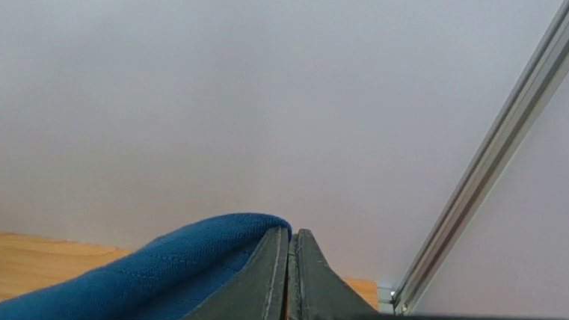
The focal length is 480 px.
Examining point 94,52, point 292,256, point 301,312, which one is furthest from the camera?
point 94,52

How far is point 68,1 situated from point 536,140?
54.6cm

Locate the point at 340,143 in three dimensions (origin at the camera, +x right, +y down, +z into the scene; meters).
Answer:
(0.074, -0.021, 0.639)

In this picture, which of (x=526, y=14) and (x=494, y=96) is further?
(x=494, y=96)

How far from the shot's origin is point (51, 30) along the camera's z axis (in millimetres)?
552

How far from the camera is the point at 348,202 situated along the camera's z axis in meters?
0.71

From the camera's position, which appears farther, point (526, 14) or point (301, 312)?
point (526, 14)

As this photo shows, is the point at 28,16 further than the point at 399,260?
No

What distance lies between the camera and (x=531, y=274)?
0.52m

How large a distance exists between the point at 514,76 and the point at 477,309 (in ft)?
0.98

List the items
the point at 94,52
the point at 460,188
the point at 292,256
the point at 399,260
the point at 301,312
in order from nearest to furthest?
1. the point at 301,312
2. the point at 292,256
3. the point at 94,52
4. the point at 460,188
5. the point at 399,260

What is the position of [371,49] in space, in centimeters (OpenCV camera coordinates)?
(9.8, -12.3, 54.7)

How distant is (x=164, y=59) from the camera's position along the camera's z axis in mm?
570

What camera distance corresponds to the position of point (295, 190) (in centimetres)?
70.3

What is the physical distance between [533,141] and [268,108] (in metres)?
0.32

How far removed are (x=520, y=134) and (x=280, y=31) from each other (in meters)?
0.31

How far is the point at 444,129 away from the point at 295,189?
22.1cm

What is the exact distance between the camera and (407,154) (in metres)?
0.65

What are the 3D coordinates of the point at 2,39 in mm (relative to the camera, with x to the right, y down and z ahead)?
(-326, -139, 562)

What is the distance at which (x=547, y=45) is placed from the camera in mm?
516

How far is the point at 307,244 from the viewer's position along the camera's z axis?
126mm

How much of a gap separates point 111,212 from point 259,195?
0.24m

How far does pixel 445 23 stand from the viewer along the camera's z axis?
52.2 cm
